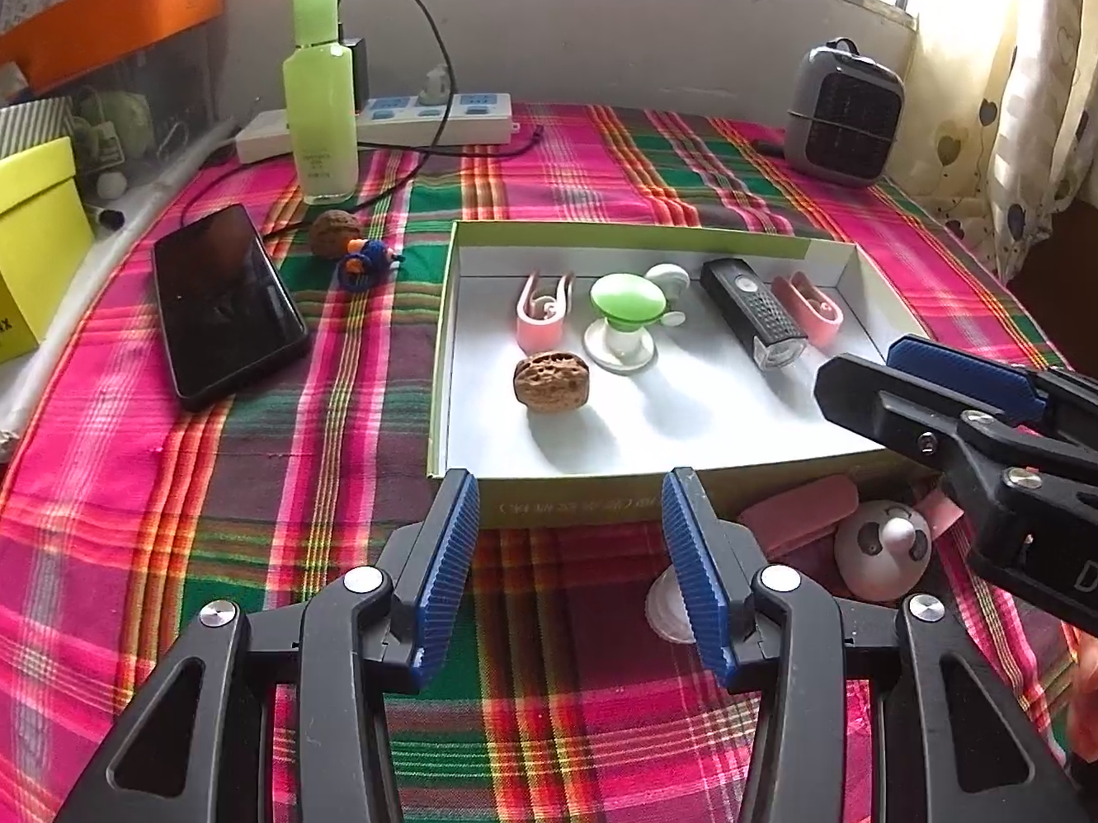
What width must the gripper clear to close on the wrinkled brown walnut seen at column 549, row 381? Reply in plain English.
That'd be about 29mm.
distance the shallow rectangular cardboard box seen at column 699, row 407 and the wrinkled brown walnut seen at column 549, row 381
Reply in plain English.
Estimated: 72mm.
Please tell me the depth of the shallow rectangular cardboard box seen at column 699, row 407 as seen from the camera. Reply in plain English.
218mm from the camera.
